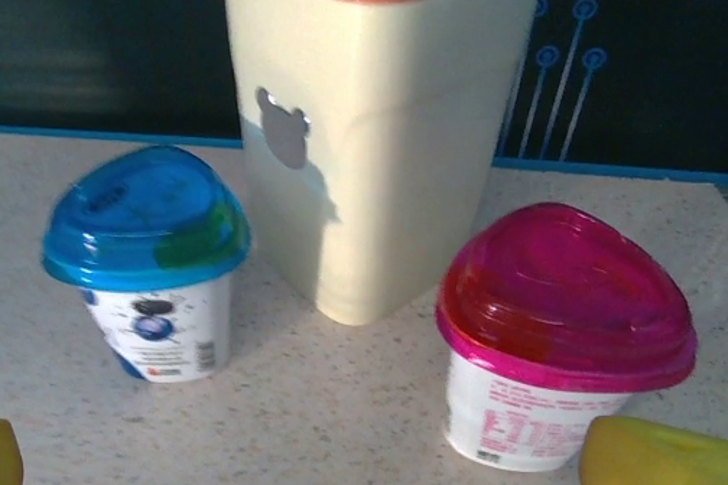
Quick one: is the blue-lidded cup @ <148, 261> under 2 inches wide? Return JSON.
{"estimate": false}
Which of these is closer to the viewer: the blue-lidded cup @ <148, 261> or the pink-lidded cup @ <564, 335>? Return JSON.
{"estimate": "pink-lidded cup"}
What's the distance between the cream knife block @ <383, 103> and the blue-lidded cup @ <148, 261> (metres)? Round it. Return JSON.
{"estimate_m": 0.13}
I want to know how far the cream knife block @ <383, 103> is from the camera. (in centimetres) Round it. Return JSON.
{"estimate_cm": 25}
